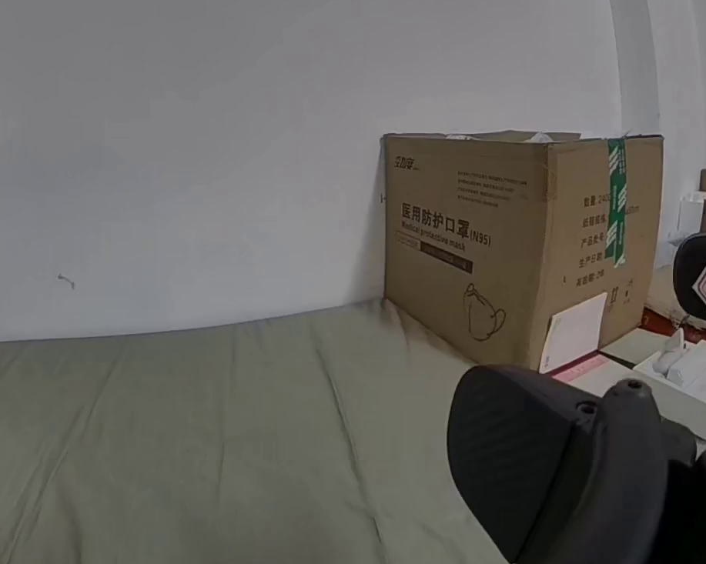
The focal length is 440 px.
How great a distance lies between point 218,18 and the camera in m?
0.939

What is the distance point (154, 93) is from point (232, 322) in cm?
67.0

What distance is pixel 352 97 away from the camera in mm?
1184

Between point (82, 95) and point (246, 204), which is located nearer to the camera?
point (82, 95)

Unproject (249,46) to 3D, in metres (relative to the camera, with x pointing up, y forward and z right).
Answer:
(0.611, 1.003, -0.246)

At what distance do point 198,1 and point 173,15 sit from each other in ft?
0.253

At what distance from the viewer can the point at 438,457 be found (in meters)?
0.737

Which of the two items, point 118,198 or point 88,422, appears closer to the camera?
point 88,422

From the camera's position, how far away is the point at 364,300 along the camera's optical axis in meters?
1.398

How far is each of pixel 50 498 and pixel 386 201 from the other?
3.728ft

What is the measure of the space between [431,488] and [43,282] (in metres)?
1.009

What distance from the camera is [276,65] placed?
1053mm

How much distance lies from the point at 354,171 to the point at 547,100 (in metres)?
0.892

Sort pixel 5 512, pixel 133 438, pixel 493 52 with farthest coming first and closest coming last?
pixel 493 52 → pixel 133 438 → pixel 5 512

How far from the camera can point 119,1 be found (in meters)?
0.805

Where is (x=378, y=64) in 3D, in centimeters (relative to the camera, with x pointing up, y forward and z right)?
(62.0, 118.7, 10.3)

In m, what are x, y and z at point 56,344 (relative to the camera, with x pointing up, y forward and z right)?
(-0.206, 0.970, -0.747)

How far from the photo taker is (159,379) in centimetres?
90.6

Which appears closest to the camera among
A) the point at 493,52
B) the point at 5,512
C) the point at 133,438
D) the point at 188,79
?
the point at 5,512

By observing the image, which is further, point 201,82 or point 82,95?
point 201,82

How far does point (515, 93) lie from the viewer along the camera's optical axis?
1.458 meters

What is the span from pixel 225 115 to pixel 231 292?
1.602 ft

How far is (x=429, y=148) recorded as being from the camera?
1.089 meters
